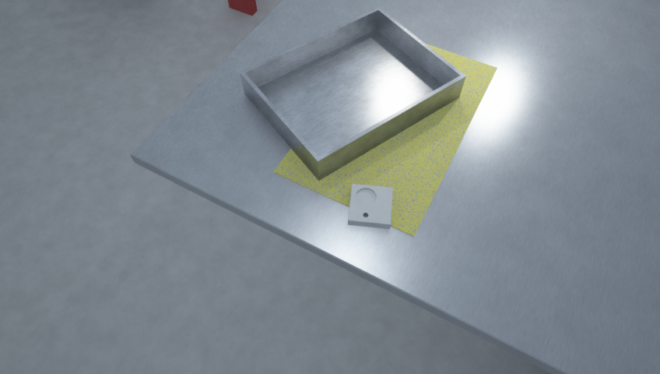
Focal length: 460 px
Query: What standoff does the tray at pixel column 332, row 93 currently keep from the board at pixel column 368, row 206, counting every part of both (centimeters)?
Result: 5
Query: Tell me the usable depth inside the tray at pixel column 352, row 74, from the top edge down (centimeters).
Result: 5
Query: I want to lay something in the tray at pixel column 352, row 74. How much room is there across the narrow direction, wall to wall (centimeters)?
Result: 25
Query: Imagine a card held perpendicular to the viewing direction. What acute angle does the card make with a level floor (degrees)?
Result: 34
